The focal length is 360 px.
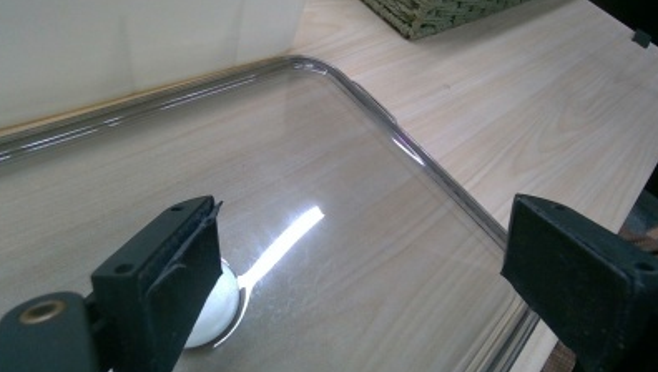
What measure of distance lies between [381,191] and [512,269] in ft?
0.349

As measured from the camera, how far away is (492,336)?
16.2cm

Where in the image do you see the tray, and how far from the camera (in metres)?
(441, 173), 0.213 metres

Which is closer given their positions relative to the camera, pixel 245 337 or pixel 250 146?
pixel 245 337

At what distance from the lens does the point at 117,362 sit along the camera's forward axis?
2.49 inches

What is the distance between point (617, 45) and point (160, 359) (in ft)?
1.828

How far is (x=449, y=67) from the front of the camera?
0.289 meters

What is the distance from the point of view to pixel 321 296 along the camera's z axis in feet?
0.498

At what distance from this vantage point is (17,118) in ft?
0.490

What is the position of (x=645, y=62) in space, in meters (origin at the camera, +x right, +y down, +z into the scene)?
(0.370, -0.145, 0.422)

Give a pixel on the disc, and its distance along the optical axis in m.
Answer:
(215,311), 0.130 m

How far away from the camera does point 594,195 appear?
0.817 feet

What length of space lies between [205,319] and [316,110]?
0.440 feet

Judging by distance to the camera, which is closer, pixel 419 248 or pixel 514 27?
pixel 419 248

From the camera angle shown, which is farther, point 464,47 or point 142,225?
point 464,47

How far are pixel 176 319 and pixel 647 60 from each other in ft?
1.867

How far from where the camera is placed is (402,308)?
0.523 ft

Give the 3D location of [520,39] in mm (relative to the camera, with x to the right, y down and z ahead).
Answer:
(191, -146, 359)

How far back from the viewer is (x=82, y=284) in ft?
0.421
